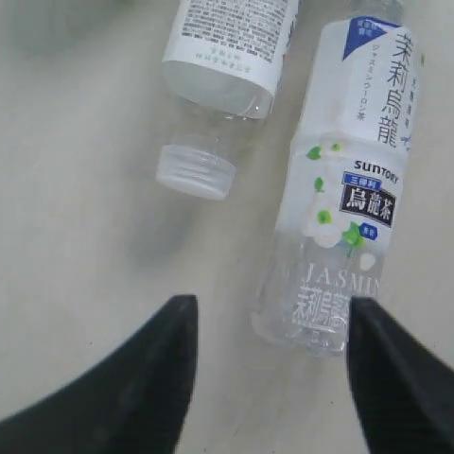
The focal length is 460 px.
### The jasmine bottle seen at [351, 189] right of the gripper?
yes

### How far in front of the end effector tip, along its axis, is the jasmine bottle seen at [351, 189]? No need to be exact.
4 in

